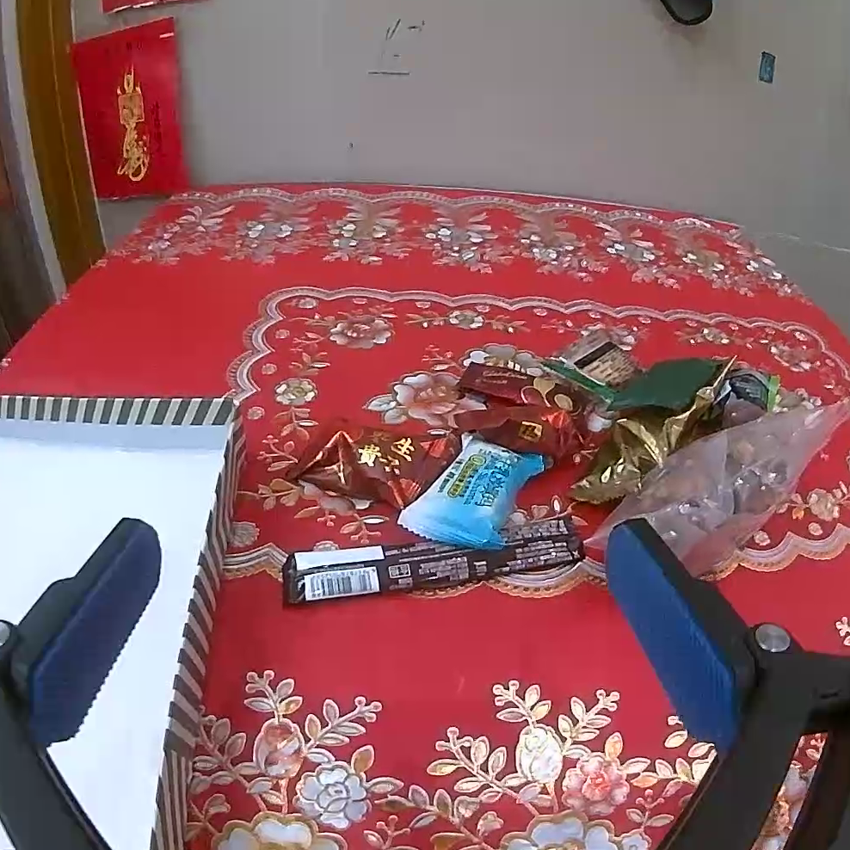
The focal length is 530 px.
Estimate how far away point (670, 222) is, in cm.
63.8
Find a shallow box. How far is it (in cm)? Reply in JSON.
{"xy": [60, 413], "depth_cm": 27.2}
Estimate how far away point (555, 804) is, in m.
0.14
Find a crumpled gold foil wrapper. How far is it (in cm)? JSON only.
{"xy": [655, 443], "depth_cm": 28.1}
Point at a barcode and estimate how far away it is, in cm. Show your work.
Position in the image: (341, 582)
Opposite edges: (304, 588), (377, 578)
Size in the image = sqrt((377 - 304)^2 + (588 - 578)^2) = 74 px
True size: about 3.2 cm
Depth = focal length * true size / size in the image = 530 * 3.2 / 74 = 22.9 cm
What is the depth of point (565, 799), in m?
0.15
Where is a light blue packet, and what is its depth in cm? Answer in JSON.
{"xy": [469, 489], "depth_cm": 24.4}
